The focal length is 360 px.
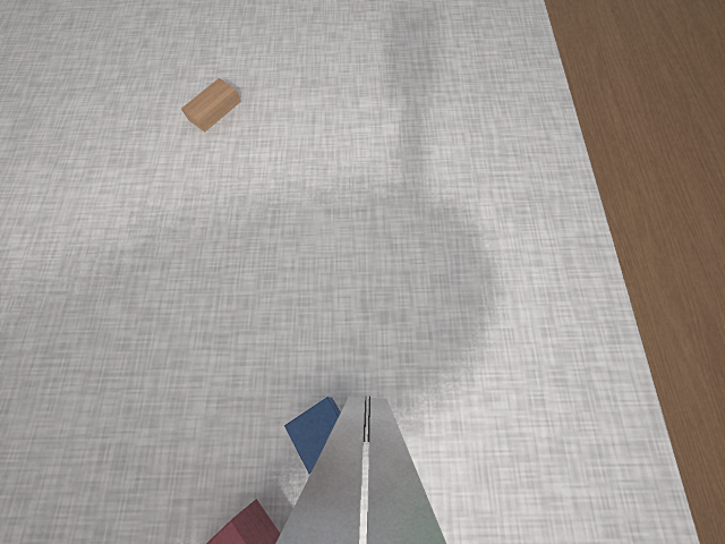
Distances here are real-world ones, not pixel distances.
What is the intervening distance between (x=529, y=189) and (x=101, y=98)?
1.593 feet

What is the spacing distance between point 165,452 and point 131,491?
3.4 centimetres

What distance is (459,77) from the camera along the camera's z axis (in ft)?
1.344

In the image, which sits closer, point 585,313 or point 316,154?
point 585,313

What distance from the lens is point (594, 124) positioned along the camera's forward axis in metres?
1.130

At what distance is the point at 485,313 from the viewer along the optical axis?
1.028ft

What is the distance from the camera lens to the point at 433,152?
0.374m

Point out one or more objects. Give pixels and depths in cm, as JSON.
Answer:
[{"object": "block", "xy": [313, 430], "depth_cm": 25.0}]

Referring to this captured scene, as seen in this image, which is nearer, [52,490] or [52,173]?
[52,490]

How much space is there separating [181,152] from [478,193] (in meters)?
0.314

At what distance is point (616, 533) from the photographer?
25.5 cm

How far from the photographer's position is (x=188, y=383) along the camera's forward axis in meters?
0.298

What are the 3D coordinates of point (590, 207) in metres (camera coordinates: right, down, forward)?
(0.223, -0.062, 0.347)

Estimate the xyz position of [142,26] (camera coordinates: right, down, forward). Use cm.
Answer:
(-27.9, -31.0, 45.1)

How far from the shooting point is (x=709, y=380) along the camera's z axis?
0.857 metres

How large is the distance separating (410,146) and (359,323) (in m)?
0.197

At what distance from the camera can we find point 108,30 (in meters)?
0.450

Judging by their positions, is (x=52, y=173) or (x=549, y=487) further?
(x=52, y=173)
